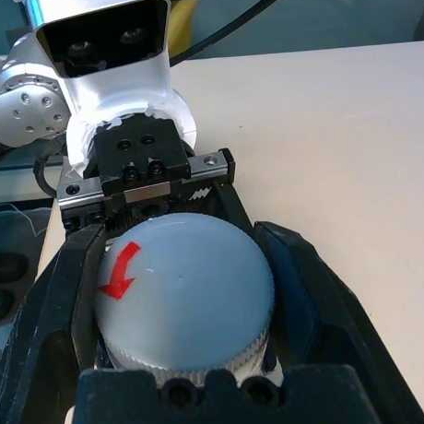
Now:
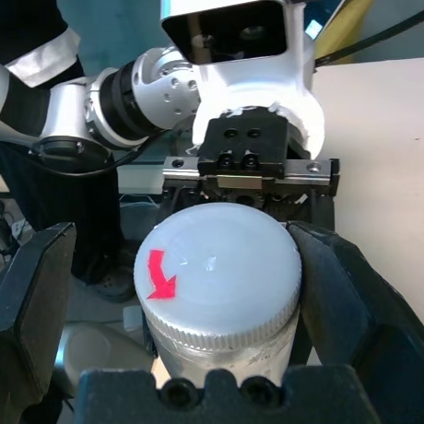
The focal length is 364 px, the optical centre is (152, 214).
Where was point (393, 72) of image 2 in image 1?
[219, 69]
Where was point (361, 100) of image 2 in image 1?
[196, 94]
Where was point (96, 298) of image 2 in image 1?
out of view
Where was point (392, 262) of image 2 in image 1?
hidden
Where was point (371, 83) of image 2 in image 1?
[203, 79]
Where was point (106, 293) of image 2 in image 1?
out of view
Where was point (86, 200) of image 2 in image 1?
out of view
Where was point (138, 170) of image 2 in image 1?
out of view
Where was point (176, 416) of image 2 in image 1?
on the gripper
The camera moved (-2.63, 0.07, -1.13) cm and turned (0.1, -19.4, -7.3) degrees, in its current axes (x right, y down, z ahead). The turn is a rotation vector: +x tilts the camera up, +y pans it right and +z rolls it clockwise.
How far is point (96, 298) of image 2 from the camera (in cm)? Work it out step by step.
Match in image 1: out of view, so can't triangulate
Depth ≈ 131.1 cm
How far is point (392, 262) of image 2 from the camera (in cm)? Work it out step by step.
Match in image 1: hidden, so can't triangulate
Depth ≈ 32.2 cm
